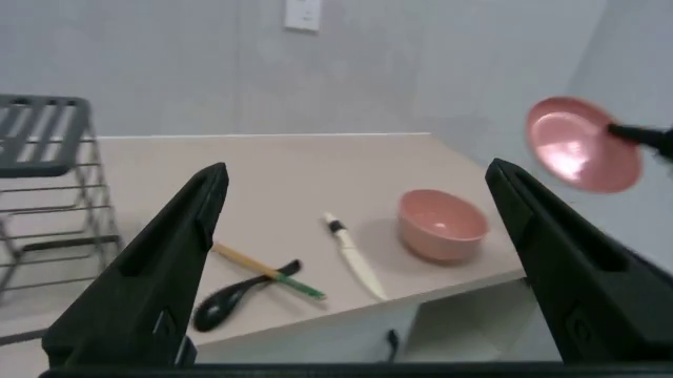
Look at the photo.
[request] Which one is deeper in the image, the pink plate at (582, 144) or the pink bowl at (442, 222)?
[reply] The pink bowl
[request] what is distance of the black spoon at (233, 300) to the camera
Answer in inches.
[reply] 15.9 inches
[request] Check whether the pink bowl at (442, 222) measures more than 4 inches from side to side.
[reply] Yes
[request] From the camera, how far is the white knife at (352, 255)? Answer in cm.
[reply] 52.5 centimeters
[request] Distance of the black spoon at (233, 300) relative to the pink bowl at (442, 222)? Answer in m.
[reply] 0.386 meters
